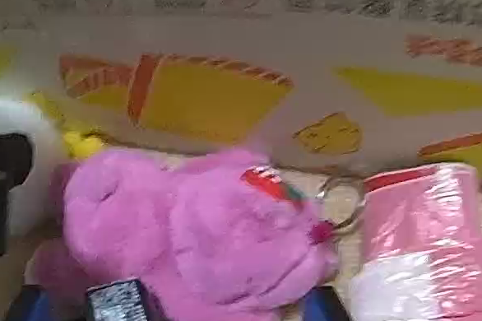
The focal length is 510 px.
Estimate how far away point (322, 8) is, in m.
0.121
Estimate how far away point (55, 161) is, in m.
0.210
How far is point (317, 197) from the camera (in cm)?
19.5
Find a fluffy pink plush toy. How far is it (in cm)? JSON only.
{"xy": [219, 237], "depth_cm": 15.1}
